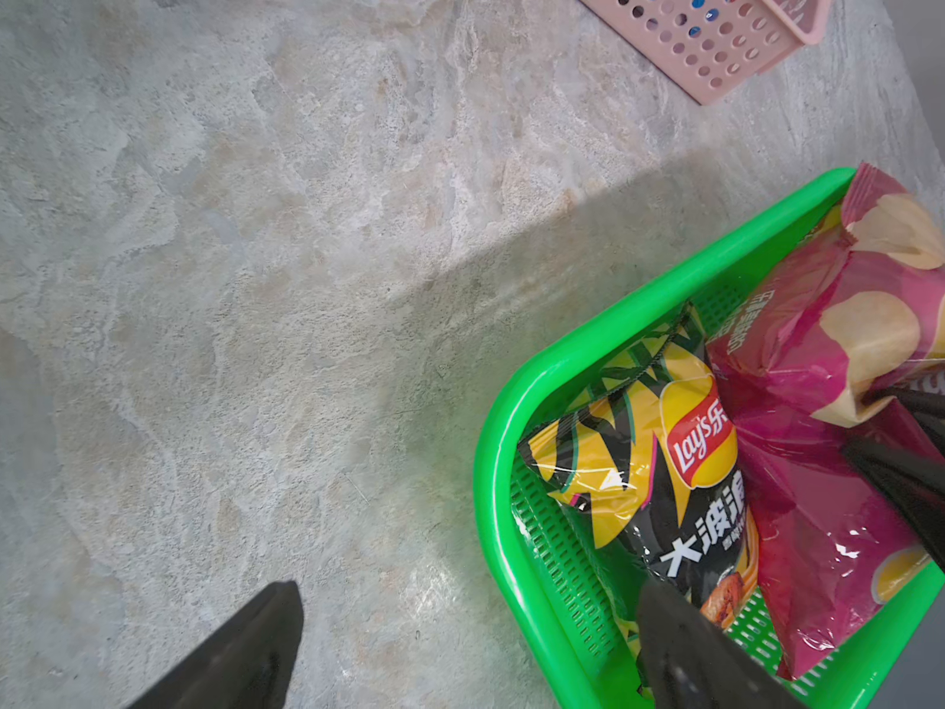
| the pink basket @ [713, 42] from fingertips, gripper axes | 19.0 cm to the right, 16.1 cm up and 32.5 cm forward. |
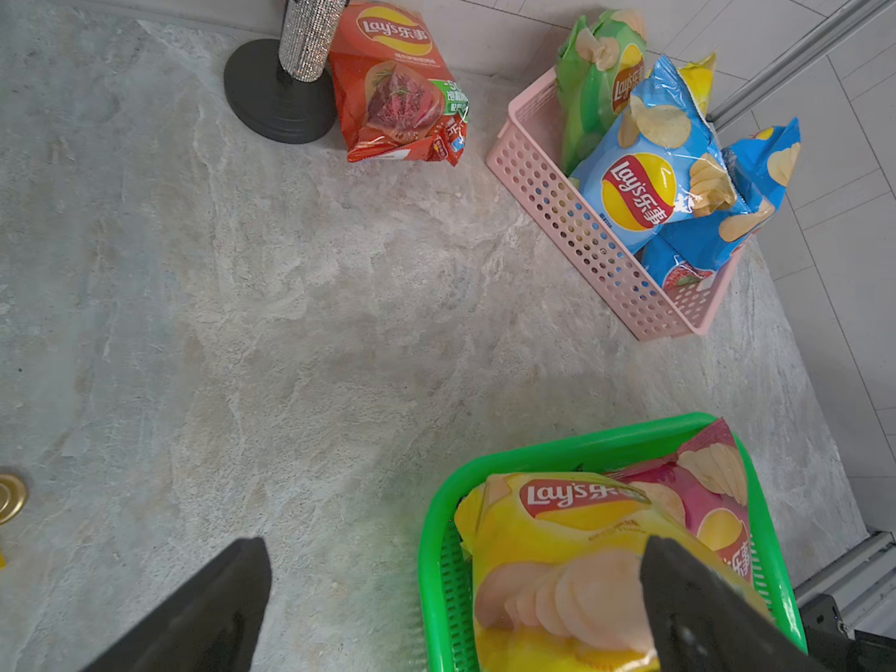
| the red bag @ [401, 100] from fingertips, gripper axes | 5.6 cm to the left, 7.3 cm up and 38.0 cm forward. |
